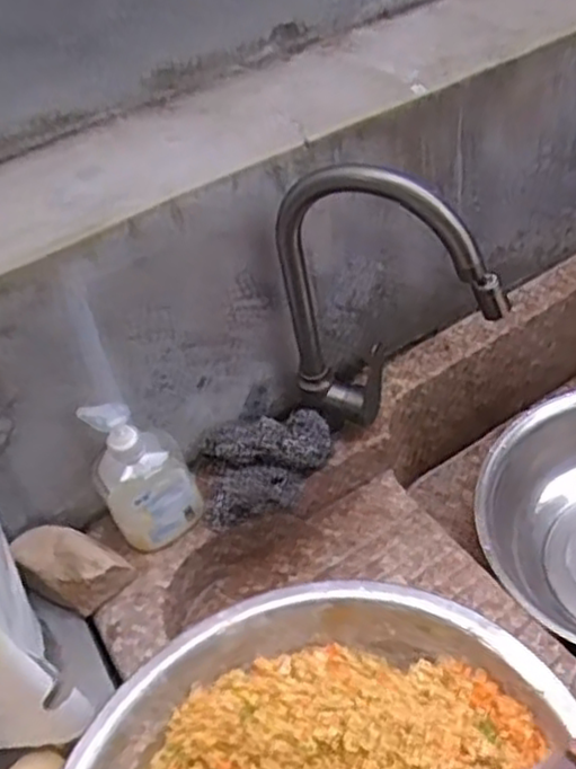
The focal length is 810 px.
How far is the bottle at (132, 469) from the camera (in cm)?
77.0
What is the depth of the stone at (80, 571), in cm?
76.7
